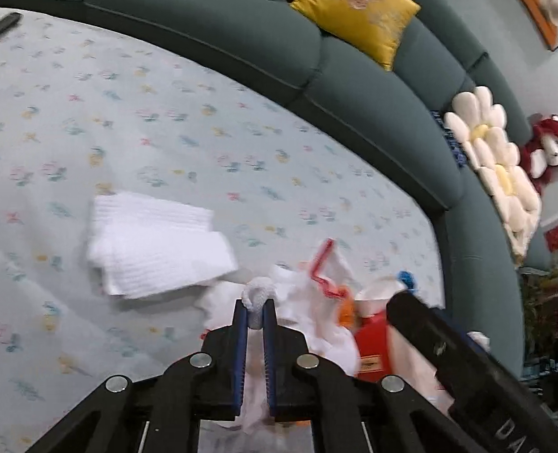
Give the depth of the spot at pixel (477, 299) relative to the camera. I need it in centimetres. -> 65.5 cm.
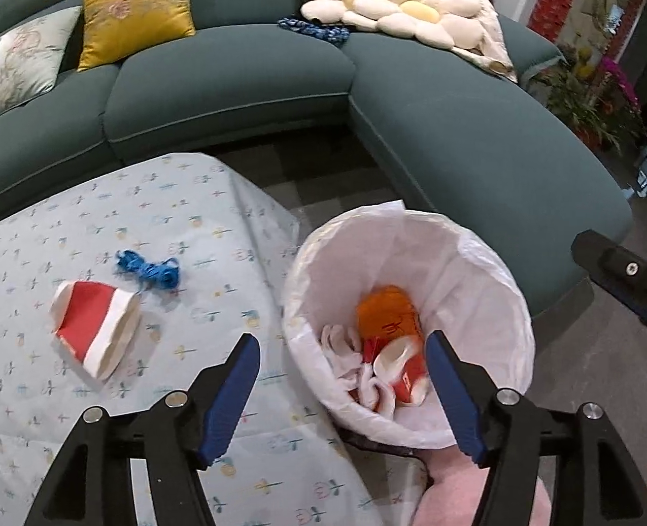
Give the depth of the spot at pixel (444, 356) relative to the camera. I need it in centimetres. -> 10.2 cm.
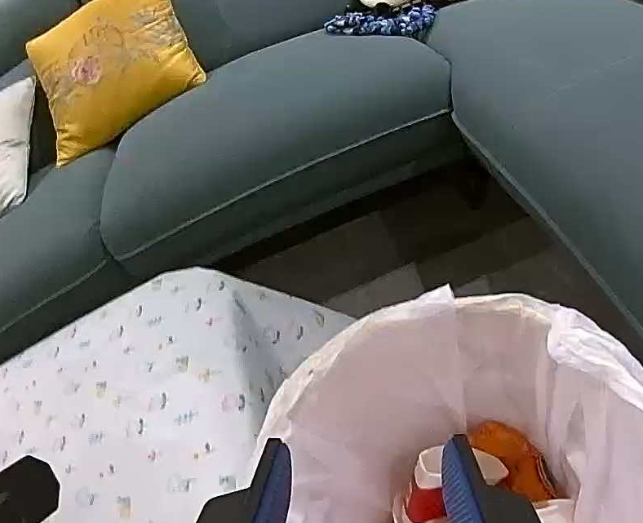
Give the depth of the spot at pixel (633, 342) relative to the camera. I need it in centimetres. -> 47.4 cm.
